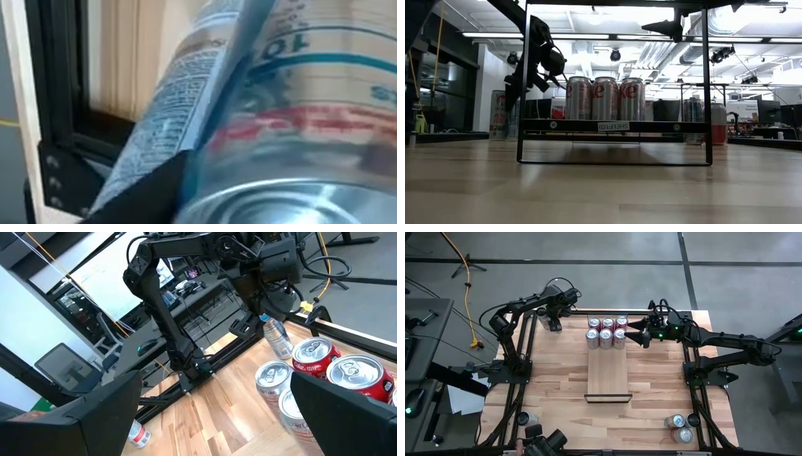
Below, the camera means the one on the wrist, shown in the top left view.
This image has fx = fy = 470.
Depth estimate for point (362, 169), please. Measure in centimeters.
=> Around 6.1 cm.
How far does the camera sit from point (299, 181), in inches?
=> Around 2.5 in.
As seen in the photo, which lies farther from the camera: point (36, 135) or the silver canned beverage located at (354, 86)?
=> Point (36, 135).
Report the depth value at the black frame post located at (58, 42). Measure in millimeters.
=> Around 230 mm.
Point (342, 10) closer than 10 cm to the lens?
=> Yes.
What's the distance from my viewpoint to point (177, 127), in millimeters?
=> Around 135 mm.
